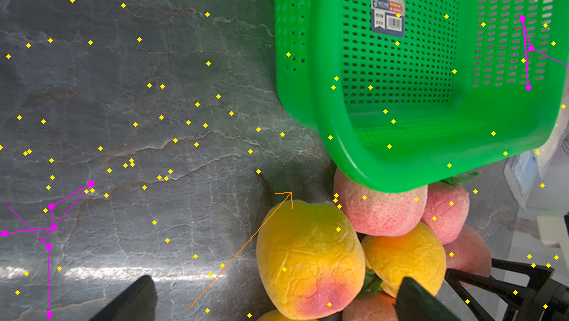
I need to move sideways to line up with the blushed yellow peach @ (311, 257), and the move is 1.0 in right.
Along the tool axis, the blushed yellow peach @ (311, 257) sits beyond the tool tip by 1.9 in.
